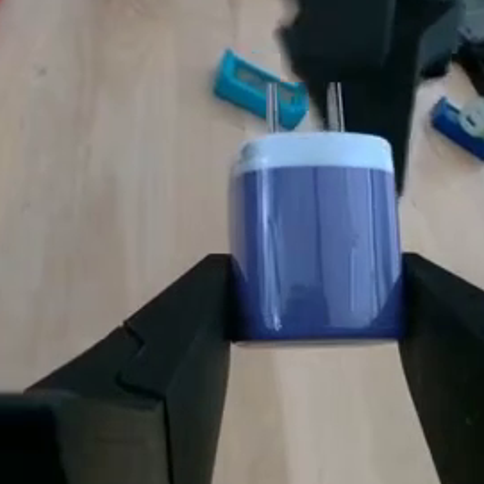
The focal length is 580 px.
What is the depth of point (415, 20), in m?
0.176
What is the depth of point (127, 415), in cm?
4.8
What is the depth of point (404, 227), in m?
0.385
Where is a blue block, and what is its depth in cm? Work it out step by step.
Position in the image: (242, 79)
Edges: (218, 70), (306, 113)
Span in pixels = sqrt((306 - 218)^2 + (113 - 70)^2) = 98 px
Physical span ≈ 6.5 cm
Depth = focal length * physical span / span in pixels = 580 * 6.5 / 98 = 38.5 cm
